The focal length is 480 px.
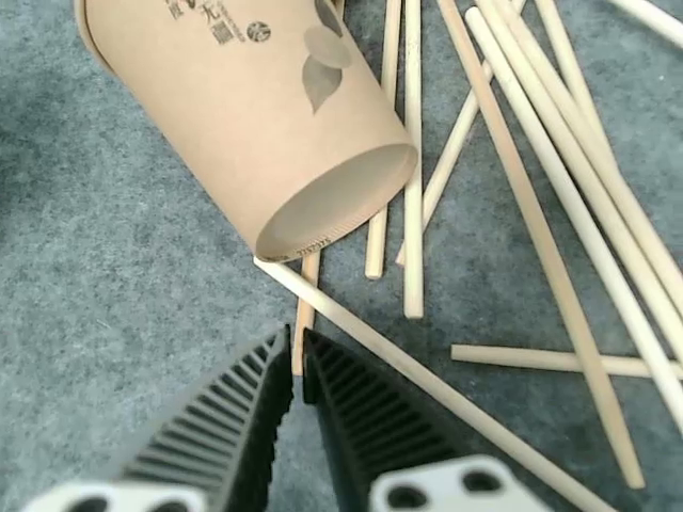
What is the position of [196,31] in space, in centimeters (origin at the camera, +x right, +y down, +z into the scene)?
(-3.0, -4.8, 10.3)

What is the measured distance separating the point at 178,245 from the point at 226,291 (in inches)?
0.86

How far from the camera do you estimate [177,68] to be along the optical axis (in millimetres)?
107

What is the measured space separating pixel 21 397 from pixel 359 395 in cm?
11.1

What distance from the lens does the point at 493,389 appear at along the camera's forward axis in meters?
0.132

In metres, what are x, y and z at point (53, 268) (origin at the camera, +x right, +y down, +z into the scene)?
(-0.090, 0.003, 0.153)

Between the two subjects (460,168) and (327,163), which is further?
(460,168)

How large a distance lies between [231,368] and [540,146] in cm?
10.5

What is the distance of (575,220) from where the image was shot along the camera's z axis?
0.438ft

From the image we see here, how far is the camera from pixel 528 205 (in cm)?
13.7

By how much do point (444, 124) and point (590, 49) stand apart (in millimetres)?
50

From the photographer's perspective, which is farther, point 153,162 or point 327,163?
point 153,162

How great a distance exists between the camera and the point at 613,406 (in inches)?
4.87

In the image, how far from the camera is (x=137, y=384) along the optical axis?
14.1cm

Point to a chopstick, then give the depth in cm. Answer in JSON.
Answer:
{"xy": [426, 386], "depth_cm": 12.8}

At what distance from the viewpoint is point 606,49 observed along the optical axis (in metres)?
0.149

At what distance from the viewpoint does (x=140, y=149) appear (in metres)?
0.159

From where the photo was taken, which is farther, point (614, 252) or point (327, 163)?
point (614, 252)
